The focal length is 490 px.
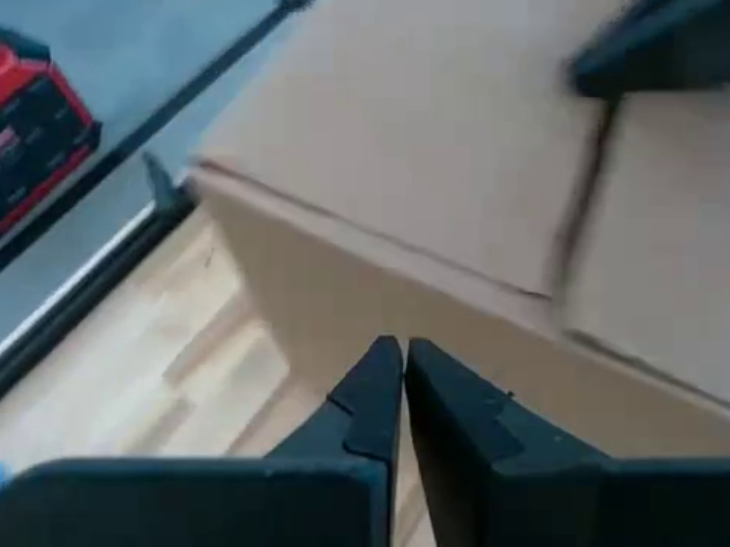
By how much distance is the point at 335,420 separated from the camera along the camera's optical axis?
0.067m

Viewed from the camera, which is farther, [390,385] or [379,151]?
[379,151]

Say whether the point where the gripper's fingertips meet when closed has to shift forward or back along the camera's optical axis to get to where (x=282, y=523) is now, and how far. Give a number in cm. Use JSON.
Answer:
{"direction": "back", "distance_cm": 7.4}

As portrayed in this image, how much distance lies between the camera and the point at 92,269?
1.509 ft

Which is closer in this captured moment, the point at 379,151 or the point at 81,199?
the point at 379,151

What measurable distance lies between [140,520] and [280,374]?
1.310 feet

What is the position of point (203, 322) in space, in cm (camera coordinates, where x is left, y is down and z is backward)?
(14.7, 4.5, -44.6)

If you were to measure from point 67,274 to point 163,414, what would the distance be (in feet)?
4.390

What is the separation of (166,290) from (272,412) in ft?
0.517

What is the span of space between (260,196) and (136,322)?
310 millimetres

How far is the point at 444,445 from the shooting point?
0.074 meters

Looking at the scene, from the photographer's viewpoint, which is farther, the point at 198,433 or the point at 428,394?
the point at 198,433

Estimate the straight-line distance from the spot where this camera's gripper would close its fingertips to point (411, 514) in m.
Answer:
0.295

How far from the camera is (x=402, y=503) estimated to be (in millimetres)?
361

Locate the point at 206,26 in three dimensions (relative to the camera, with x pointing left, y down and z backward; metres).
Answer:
(0.631, -0.979, -1.941)

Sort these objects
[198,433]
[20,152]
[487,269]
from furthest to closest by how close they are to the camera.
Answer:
1. [20,152]
2. [198,433]
3. [487,269]

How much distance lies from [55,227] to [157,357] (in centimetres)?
143.9

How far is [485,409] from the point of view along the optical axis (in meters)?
0.071

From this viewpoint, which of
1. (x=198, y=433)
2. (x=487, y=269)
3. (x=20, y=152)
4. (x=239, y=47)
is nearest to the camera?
(x=487, y=269)

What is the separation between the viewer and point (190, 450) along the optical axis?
1.289ft

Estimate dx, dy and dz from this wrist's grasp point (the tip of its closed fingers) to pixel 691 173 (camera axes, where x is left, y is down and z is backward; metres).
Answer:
(-0.092, -0.051, -0.043)

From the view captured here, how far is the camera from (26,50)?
1223 millimetres

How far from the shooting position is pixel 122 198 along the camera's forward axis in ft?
5.352

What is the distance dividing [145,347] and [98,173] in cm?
149.5

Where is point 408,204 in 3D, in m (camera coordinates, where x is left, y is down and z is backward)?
(-0.016, -0.026, -0.185)

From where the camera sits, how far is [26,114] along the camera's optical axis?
1405mm

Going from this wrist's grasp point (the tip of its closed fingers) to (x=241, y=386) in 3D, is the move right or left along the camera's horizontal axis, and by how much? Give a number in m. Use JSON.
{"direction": "left", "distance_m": 0.115}
